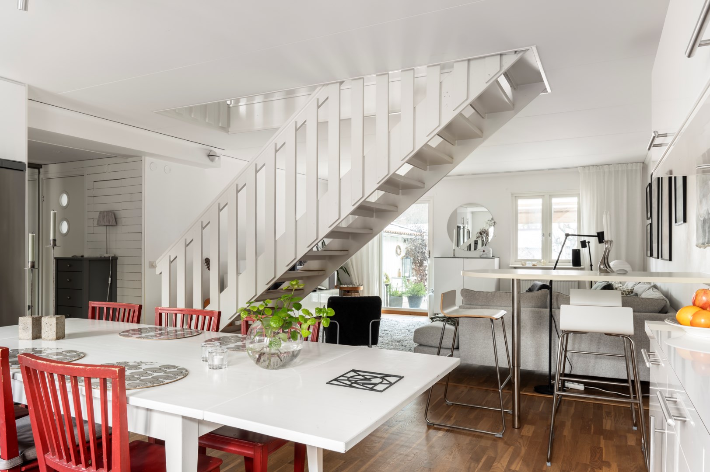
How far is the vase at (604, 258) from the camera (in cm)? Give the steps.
Opposite edges: (605, 240), (606, 272)
Actual size: about 20.6 cm
Apparent size = sqrt((606 - 605)^2 + (272 - 240)^2) = 32 px
Focal length: about 470 px
Depth = focal length * actual size / apparent size = 470 * 20.6 / 32 = 302.6 cm
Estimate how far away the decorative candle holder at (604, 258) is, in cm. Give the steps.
Opposite edges: (605, 240), (606, 272)
Actual size: about 20.6 cm
Apparent size = sqrt((606 - 605)^2 + (272 - 240)^2) = 32 px
Depth = focal length * actual size / apparent size = 470 * 20.6 / 32 = 302.6 cm
